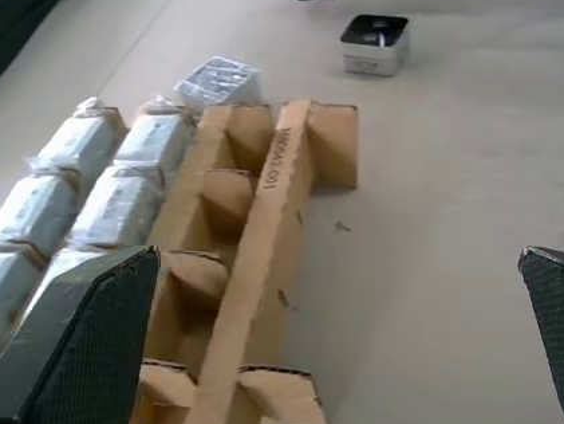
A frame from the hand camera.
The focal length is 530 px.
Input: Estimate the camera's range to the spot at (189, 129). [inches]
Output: About 11.4 in.
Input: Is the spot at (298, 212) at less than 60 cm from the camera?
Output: Yes.
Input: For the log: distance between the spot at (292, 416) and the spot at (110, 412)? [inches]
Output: About 5.6 in.
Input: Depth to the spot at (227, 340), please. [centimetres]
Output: About 20.2 cm.
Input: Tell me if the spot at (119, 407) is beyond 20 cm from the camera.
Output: No.
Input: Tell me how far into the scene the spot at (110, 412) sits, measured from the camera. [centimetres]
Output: About 7.6 cm.
